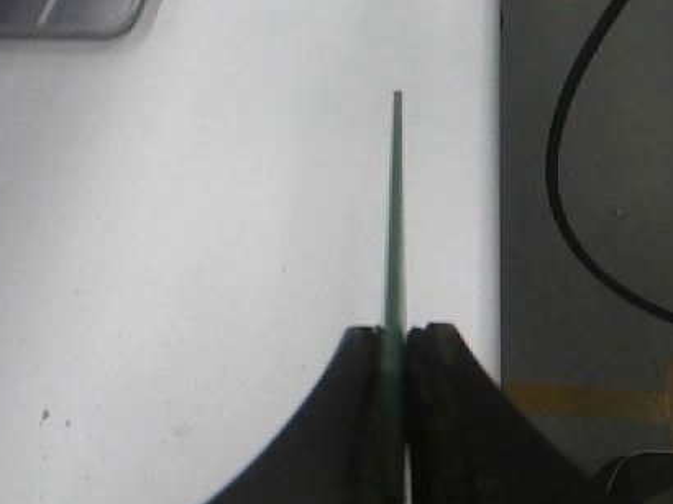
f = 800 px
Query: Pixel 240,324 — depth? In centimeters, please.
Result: About 31.8 cm.
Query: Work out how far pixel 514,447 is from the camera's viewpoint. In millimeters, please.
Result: About 82 mm.
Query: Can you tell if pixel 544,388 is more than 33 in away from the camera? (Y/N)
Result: Y.
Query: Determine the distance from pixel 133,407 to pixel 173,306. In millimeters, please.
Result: About 42 mm.
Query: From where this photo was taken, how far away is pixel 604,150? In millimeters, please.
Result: About 1362 mm.
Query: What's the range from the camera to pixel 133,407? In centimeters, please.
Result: About 30.6 cm.
